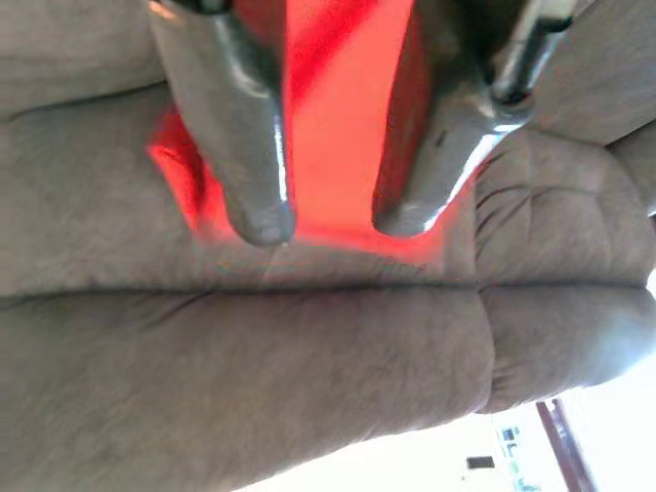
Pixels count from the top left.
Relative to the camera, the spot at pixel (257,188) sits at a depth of seventy-one millimetres.
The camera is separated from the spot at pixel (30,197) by three hundred sixty-seven millimetres.
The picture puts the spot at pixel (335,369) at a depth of four hundred sixty-four millimetres.
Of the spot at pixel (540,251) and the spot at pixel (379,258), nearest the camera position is the spot at pixel (379,258).
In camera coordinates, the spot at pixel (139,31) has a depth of three hundred sixty millimetres.
